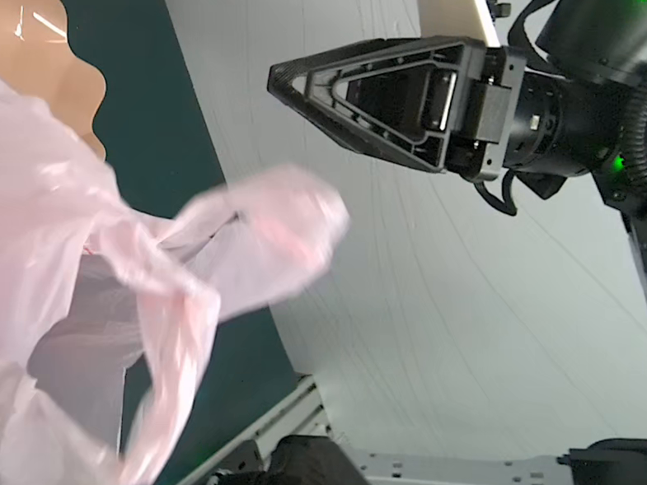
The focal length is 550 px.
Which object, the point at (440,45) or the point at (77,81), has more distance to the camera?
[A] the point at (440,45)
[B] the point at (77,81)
B
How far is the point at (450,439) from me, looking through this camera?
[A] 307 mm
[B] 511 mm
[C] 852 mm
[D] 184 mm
C
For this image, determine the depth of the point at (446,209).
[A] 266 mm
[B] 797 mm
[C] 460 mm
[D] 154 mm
B
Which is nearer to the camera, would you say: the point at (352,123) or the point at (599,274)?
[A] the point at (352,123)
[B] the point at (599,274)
A
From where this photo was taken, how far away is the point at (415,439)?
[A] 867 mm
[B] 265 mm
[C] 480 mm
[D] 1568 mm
A
